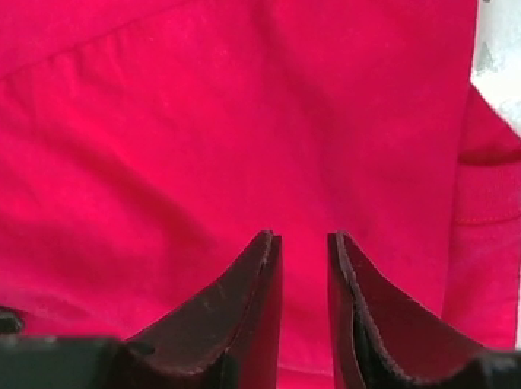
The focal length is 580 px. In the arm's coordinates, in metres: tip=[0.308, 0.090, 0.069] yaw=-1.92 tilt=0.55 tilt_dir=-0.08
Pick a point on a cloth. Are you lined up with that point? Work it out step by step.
Cloth: pixel (194, 108)
Where the gripper would land: (327, 179)
Error right in the picture ≈ -0.045 m
Error up in the picture ≈ 0.022 m
Picture right, in the arm's axes = (cos(yaw), sin(yaw)) = (cos(-1.92), sin(-1.92)) = (-0.342, -0.940)
Picture up, in the arm's axes = (-sin(yaw), cos(yaw)) = (0.940, -0.342)
Move = error right × picture right + error up × picture up = -0.045 × (-0.342, -0.940) + 0.022 × (0.940, -0.342) = (0.036, 0.035) m
Target = tip + move = (0.308, 0.090) + (0.036, 0.035) = (0.344, 0.125) m
Length of the move = √(0.036² + 0.035²) = 0.050 m
Lined up (within 0.02 m)? 0.050 ≥ 0.02, so no
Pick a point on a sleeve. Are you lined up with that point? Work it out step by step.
Sleeve: pixel (486, 195)
Where the gripper would land: (327, 179)
Error right in the picture ≈ 0.054 m
Error up in the picture ≈ -0.004 m
Picture right, in the arm's axes = (cos(yaw), sin(yaw)) = (cos(-1.92), sin(-1.92)) = (-0.342, -0.940)
Picture up, in the arm's axes = (-sin(yaw), cos(yaw)) = (0.940, -0.342)
Move = error right × picture right + error up × picture up = 0.054 × (-0.342, -0.940) + (-0.004) × (0.940, -0.342) = (-0.022, -0.049) m
Target = tip + move = (0.308, 0.090) + (-0.022, -0.049) = (0.286, 0.041) m
Length of the move = √((-0.022)² + (-0.049)²) = 0.054 m
Lined up (within 0.02 m)? 0.054 ≥ 0.02, so no
